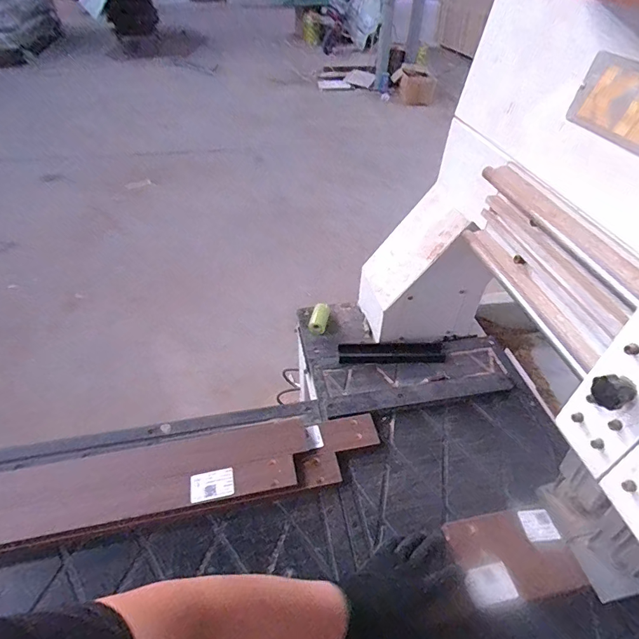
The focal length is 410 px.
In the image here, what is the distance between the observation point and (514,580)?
527mm

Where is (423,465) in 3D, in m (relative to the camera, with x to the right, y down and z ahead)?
(0.166, 0.234, 0.657)

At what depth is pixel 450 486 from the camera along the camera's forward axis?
63.6 centimetres

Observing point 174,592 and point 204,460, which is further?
point 204,460

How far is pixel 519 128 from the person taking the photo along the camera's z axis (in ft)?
1.78

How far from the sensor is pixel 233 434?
0.66 meters

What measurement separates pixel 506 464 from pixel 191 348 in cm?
152.0

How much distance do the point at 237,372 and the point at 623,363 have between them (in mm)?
1638

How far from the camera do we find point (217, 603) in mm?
324

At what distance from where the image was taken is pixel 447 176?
2.353 feet

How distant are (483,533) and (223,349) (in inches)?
59.60

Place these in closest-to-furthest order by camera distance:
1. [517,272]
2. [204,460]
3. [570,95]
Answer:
[570,95] → [517,272] → [204,460]

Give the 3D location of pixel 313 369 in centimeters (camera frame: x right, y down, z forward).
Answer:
(-1.2, 9.8, 79.6)

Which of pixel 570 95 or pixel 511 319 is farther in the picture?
pixel 511 319

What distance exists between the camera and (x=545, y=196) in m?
0.49

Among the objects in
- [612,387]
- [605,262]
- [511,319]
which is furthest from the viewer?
[511,319]

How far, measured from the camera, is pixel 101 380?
1775 millimetres

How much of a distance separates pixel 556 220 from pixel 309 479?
47.7cm

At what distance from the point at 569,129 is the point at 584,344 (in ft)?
0.80

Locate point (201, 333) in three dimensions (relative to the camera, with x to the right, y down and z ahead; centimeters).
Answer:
(-55.5, 6.7, 192.8)

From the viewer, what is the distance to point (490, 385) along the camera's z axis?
765 millimetres

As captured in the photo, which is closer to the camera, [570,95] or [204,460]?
[570,95]

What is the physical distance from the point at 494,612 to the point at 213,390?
1.51 m
